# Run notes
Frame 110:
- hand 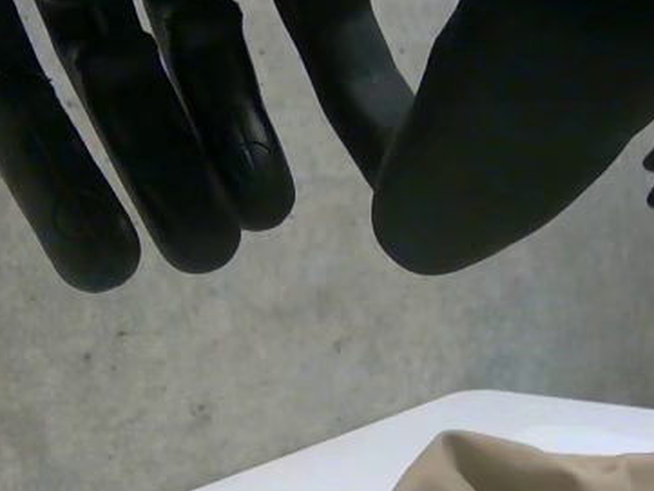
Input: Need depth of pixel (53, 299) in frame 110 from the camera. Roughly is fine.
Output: 61 cm
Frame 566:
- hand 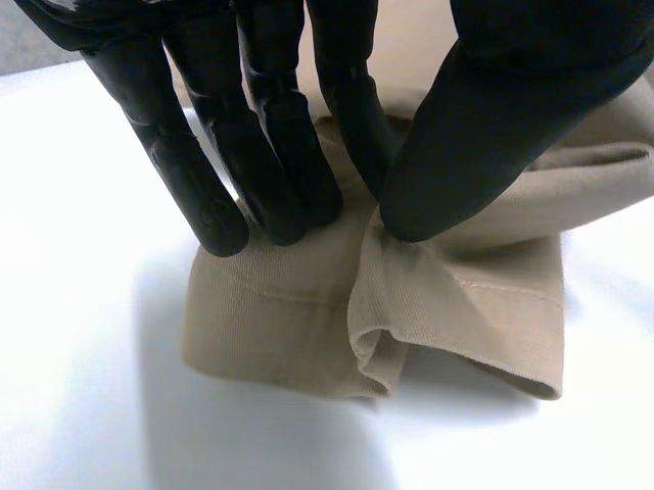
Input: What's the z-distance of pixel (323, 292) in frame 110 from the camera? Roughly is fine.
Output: 83 cm
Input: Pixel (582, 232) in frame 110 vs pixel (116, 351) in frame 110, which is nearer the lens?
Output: pixel (116, 351) in frame 110
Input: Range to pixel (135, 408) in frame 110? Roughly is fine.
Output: 66 cm
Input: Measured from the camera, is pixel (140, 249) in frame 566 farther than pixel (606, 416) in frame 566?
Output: yes
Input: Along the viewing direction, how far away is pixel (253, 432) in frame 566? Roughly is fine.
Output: 27 cm
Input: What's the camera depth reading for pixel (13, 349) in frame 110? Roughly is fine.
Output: 58 cm
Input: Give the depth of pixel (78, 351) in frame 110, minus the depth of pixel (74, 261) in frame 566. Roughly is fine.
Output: 26 cm
